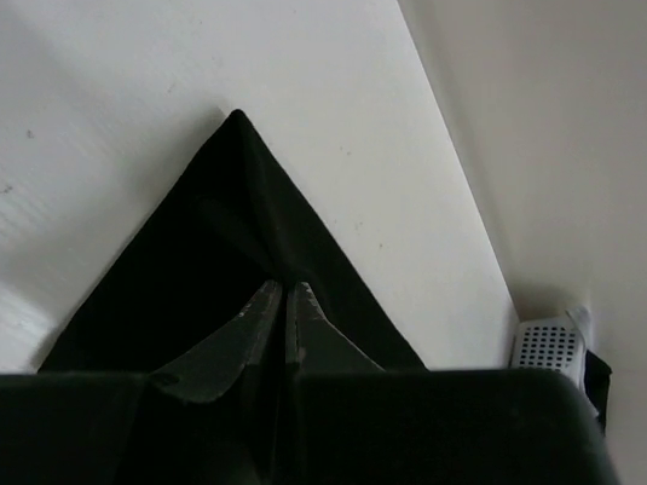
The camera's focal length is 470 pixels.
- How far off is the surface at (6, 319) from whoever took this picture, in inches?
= 7.0
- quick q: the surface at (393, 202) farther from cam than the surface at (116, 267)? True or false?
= True.
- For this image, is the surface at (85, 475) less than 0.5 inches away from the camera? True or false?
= False.
